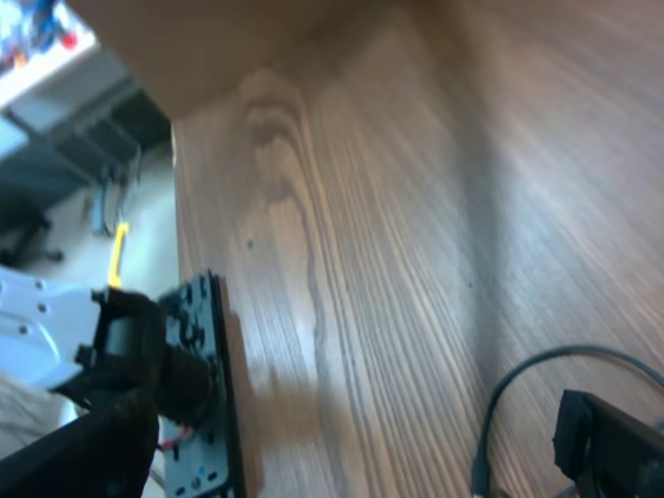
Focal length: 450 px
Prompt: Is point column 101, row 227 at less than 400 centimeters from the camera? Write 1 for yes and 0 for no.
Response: 1

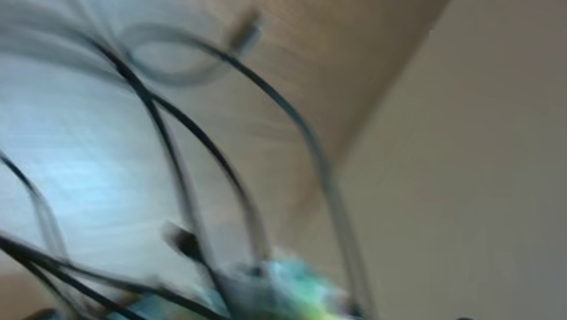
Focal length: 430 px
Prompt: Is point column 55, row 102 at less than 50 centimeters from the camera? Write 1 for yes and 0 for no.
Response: 1

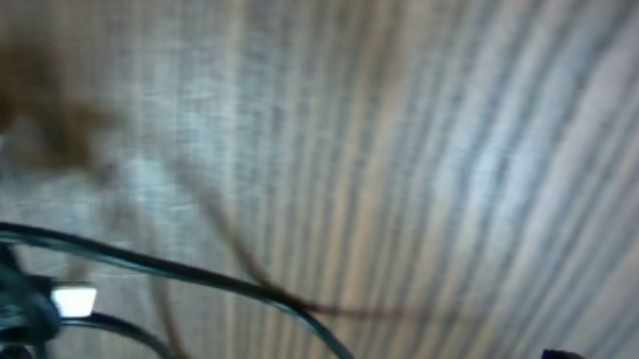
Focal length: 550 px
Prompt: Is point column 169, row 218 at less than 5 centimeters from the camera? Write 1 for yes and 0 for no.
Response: 0

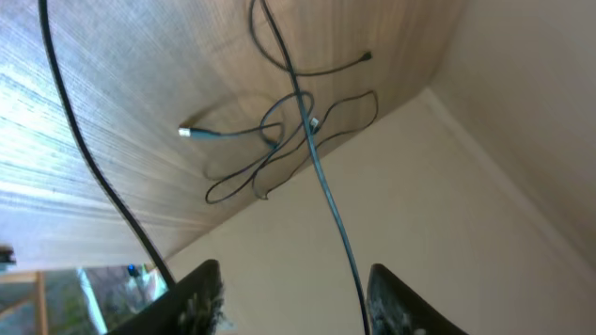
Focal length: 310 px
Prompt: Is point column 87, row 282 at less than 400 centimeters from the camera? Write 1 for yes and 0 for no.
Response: 1

